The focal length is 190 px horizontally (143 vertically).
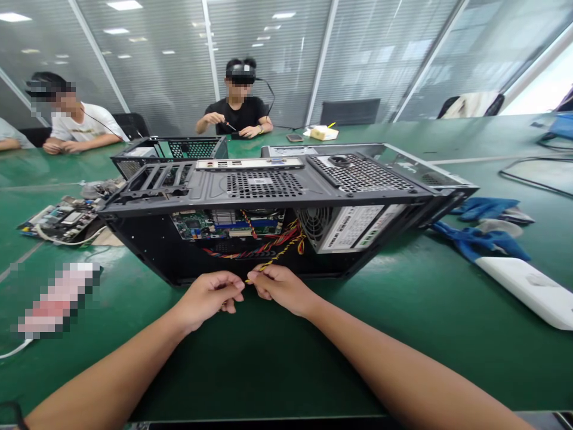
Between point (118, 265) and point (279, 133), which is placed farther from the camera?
point (279, 133)

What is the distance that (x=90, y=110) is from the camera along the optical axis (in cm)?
100.4

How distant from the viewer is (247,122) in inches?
56.14

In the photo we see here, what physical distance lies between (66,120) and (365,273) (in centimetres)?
207.3

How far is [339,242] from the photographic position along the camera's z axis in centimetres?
29.7

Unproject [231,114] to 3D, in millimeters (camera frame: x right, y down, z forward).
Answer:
(-406, -979, 1341)

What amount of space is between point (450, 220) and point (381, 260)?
31.9 cm

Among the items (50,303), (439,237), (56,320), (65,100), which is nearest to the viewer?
(56,320)

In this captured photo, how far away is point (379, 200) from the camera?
226 mm

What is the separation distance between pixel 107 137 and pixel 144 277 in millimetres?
1540

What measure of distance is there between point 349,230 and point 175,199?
0.221m

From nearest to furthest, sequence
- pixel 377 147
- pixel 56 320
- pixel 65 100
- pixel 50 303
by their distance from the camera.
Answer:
pixel 56 320 → pixel 50 303 → pixel 377 147 → pixel 65 100

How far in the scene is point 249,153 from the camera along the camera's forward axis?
124.9cm

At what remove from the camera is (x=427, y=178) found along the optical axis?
86.0cm

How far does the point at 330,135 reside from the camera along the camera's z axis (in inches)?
48.75

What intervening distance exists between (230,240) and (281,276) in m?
0.199

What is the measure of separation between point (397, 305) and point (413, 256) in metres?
0.171

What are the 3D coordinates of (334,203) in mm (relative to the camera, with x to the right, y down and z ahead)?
(45, -15, 216)

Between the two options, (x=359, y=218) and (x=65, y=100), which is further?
(x=65, y=100)

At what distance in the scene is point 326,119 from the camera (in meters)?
1.773

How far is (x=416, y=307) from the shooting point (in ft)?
1.292

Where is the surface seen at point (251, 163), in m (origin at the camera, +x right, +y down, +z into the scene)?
(-0.055, -0.105, 0.286)

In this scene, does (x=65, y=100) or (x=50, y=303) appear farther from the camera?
(x=65, y=100)
